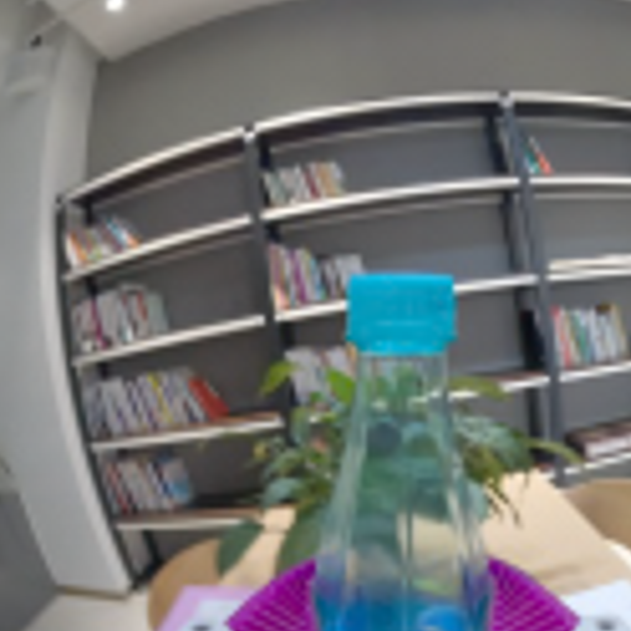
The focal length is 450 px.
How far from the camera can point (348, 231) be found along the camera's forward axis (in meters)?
2.022

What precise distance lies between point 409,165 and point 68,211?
1744 mm

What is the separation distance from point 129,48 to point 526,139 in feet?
7.822

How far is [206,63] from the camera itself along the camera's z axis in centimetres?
218.3

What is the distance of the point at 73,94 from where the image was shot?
206.0cm

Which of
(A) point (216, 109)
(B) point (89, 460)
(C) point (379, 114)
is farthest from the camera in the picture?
(A) point (216, 109)

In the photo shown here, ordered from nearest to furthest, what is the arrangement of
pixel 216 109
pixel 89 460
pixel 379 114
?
pixel 379 114 < pixel 89 460 < pixel 216 109

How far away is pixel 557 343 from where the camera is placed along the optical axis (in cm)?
168.9

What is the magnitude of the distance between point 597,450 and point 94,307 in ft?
7.940

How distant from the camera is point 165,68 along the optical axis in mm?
2223

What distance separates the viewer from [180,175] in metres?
2.145

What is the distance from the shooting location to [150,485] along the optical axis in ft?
6.600

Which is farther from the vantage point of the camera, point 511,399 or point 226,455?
point 226,455

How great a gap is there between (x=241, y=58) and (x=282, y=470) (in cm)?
232.6

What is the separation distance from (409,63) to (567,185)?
1.028 metres

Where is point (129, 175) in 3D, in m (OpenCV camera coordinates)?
(-0.928, -0.703, 1.968)

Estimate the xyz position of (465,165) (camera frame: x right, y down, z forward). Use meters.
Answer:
(0.675, -0.733, 1.943)

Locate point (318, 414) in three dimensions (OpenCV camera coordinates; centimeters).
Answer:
(0.2, 13.9, 62.1)

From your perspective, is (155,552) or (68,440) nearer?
(68,440)

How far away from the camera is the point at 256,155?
1828 millimetres

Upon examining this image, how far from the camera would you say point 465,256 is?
194.1cm

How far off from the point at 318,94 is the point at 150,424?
1810 millimetres
